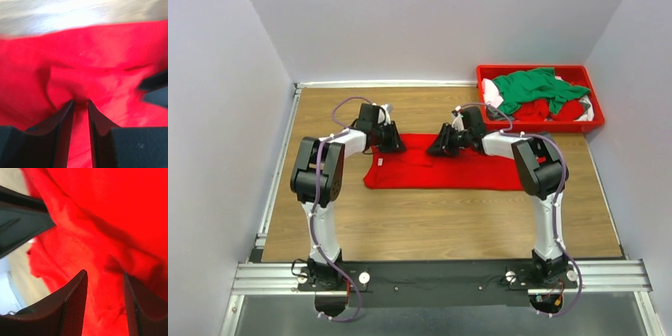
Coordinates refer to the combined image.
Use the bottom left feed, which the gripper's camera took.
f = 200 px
Operator: Is the shirt seen at <151, 212> less than 0.058 m out from the lens?
Robot: no
Operator: How far from the camera would you say the point at <38, 183> is? A rough figure will do. Reply in plain English.
Robot: Close to 0.20 m.
Operator: Estimate the true distance between the shirt seen at <151, 212> and the point at <41, 270>. A rough figure will do. Reply in plain English.
Robot: It comes to 0.21 m.
